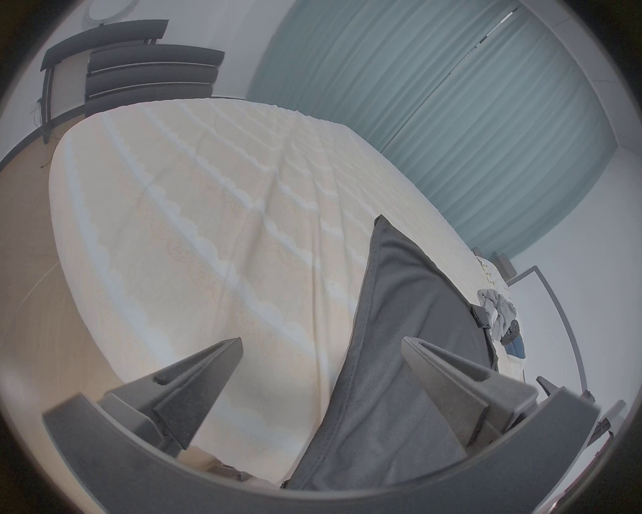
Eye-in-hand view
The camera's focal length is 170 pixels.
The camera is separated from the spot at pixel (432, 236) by 0.557 m.
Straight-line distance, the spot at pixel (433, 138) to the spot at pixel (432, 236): 1.170 m.
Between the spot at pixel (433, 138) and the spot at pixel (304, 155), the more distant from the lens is the spot at pixel (433, 138).
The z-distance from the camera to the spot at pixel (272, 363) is 0.117 m.
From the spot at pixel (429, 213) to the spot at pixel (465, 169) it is 0.895 m.
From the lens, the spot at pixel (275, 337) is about 0.130 m away.
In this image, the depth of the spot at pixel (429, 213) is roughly 0.790 m.
